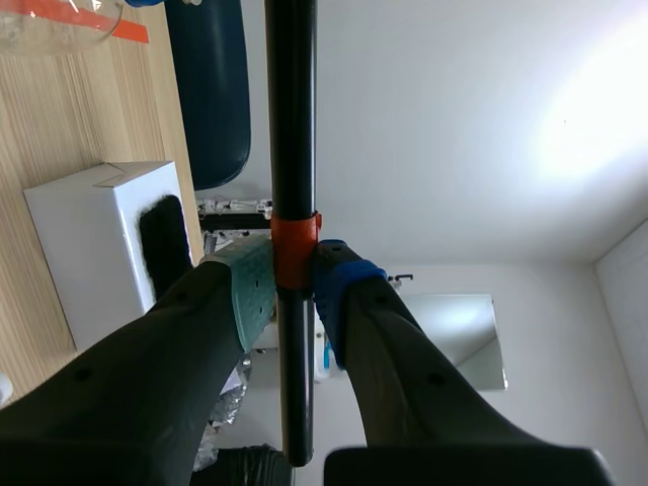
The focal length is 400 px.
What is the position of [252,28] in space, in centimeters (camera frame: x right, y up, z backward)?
(-26.1, 71.2, -131.8)

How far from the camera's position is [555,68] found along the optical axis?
140.5 cm

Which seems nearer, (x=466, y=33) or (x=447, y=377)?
(x=447, y=377)

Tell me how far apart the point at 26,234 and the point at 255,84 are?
127.6cm

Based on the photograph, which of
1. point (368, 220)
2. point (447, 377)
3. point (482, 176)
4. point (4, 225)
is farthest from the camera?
point (368, 220)

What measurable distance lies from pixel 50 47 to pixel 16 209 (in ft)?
0.41

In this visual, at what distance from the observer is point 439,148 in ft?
5.73

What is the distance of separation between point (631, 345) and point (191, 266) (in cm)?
277.4

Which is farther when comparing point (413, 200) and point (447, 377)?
point (413, 200)

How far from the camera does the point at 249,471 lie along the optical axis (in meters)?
2.04

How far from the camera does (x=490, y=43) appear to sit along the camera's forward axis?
1331 millimetres

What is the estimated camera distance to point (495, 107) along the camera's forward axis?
5.091ft

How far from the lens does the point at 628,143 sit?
5.651 ft

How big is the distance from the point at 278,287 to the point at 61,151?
1.094ft

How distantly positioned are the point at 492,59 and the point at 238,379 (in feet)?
6.28

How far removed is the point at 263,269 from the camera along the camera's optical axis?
113 mm

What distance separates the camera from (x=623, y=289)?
2390mm

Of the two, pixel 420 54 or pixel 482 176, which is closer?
pixel 420 54

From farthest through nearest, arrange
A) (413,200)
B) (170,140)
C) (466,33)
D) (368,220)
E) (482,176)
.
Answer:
1. (368,220)
2. (413,200)
3. (482,176)
4. (466,33)
5. (170,140)

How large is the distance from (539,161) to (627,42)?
0.57 m

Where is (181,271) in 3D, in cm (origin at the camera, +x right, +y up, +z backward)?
(-15.1, -3.1, -40.1)

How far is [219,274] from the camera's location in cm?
9.5

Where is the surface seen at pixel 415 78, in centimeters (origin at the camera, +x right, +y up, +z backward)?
(31.3, 59.8, -145.1)
